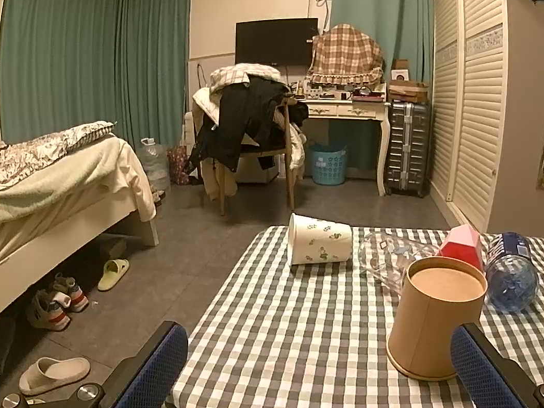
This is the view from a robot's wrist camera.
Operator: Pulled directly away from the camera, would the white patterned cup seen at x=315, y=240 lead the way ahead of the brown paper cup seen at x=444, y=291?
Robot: yes
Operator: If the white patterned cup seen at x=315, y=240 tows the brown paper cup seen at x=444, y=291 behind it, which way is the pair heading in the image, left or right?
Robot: left
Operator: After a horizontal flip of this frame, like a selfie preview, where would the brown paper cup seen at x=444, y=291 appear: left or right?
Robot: left
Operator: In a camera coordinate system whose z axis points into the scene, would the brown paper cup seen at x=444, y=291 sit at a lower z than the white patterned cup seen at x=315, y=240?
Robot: yes
